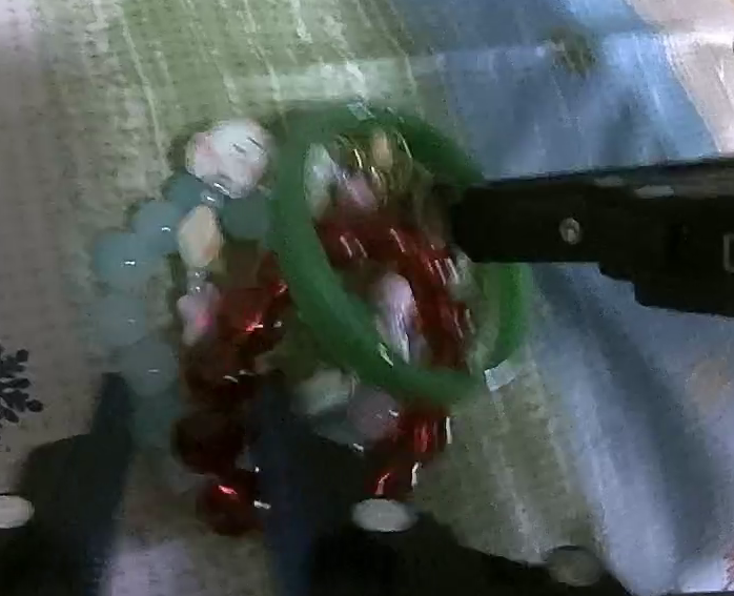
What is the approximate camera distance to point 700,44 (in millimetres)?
247

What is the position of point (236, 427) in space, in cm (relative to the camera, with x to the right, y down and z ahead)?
(-2.5, 2.5, 12.2)

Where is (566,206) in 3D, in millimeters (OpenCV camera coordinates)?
(43, -18, 133)

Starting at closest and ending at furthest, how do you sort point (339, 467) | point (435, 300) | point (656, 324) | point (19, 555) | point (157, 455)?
point (19, 555) < point (339, 467) < point (157, 455) < point (435, 300) < point (656, 324)

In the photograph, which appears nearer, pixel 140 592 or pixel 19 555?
pixel 19 555

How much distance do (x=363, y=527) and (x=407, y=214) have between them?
8.6 centimetres

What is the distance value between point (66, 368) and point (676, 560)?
17.6 cm

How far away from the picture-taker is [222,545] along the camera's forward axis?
0.395ft

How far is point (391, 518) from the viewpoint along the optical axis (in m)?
0.084

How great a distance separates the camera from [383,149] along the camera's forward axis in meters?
0.152

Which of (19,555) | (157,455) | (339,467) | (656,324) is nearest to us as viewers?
(19,555)

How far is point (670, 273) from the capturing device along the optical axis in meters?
0.091

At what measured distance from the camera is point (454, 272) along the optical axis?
0.156m

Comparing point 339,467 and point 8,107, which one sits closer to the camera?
point 339,467

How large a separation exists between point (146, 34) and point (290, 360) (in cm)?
8.7

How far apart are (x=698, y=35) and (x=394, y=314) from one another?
0.717 ft

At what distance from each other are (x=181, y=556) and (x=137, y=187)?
0.078 m

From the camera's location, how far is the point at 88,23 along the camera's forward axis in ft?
0.448

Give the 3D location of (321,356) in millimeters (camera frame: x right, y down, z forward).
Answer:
(-9, 12, 132)

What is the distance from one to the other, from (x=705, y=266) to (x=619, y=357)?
97 mm

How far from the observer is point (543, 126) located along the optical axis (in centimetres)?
18.7

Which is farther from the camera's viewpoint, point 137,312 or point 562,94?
point 562,94

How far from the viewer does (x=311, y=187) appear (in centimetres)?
13.7
